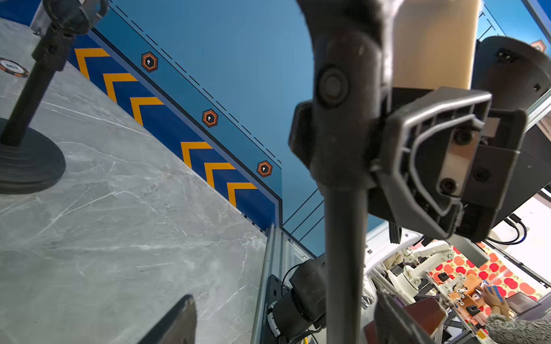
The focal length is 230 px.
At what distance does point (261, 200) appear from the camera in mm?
693

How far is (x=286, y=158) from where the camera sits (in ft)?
2.15

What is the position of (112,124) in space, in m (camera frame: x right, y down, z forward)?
(-0.339, -0.093, 0.502)

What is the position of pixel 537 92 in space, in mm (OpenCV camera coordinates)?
(180, -51, 150)

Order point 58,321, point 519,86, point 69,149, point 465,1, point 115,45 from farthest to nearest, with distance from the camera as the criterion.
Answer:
point 115,45
point 69,149
point 58,321
point 519,86
point 465,1

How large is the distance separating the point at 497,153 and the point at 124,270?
1.237 feet

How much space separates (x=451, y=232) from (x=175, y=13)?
0.70m

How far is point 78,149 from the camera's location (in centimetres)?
39.1

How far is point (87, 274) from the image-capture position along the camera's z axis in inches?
10.66

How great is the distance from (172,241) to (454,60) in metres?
0.41

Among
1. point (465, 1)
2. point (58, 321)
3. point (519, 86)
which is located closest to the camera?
point (465, 1)

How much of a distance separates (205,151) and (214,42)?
265 mm

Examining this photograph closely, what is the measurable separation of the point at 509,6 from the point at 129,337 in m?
0.94

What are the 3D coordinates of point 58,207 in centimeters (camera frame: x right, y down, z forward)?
(-26.9, 4.2, 30.1)

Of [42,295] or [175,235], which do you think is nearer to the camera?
[42,295]

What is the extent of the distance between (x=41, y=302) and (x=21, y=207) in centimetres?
11.1

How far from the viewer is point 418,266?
1.14 metres

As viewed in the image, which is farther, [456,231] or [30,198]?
[30,198]

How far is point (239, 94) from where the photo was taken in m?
0.62

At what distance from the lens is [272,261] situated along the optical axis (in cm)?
55.8

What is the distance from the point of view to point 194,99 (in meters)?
0.63

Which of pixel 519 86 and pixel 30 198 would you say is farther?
pixel 30 198

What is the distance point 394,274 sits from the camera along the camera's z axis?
119.0 centimetres
